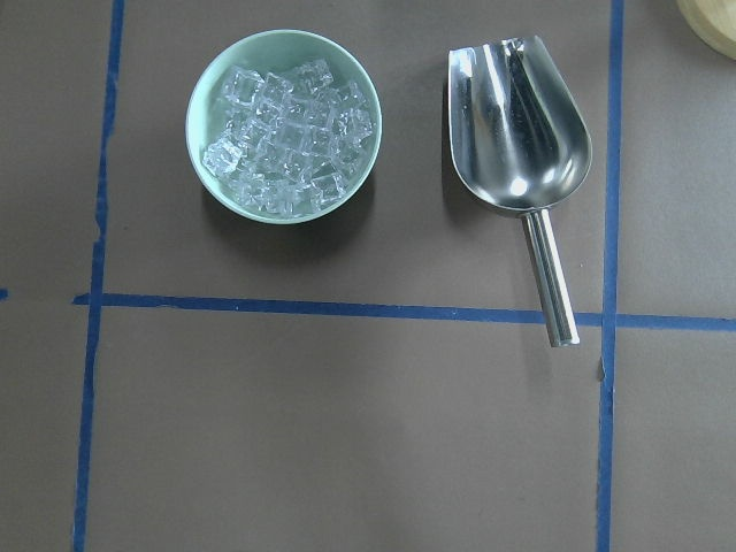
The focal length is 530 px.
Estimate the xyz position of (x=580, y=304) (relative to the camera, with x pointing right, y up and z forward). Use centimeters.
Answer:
(16.2, -2.3, 40.9)

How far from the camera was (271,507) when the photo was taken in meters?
0.408

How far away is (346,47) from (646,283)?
29.8 centimetres

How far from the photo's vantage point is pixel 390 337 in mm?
412

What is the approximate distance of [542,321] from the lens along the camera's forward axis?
0.410 m

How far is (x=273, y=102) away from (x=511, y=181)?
182mm

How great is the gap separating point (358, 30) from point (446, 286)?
216 mm

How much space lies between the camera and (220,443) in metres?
0.412

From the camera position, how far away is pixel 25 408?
1.368ft

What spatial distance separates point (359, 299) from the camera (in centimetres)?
41.4

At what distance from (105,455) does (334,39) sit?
1.228 feet

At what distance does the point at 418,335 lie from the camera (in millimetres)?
412

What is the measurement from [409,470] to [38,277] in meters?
0.329

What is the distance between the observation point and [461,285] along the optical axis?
1.353 feet

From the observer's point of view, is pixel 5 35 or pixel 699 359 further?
pixel 5 35

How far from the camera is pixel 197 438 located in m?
0.412

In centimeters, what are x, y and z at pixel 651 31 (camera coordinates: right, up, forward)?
(22.3, 19.2, 41.8)

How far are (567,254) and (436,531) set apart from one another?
0.235 m

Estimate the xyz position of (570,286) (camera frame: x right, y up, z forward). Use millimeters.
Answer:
(155, -10, 410)
